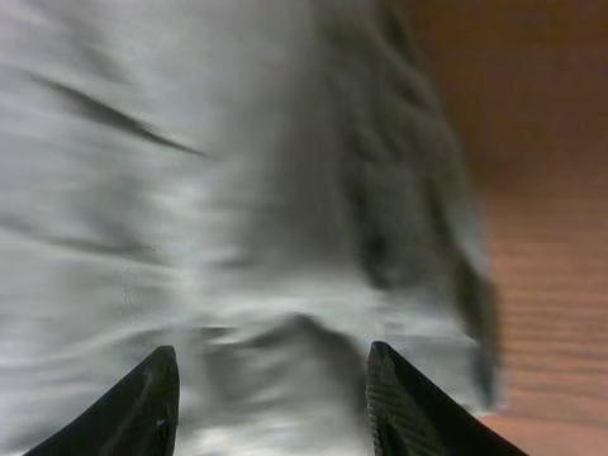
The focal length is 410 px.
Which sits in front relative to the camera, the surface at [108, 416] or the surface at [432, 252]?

the surface at [108, 416]

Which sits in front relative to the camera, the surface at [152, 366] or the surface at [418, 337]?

the surface at [152, 366]

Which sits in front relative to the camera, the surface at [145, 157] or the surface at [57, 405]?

the surface at [145, 157]

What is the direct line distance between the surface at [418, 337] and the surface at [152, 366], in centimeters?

10.3 centimetres

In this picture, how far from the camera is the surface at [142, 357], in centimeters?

16.1 centimetres

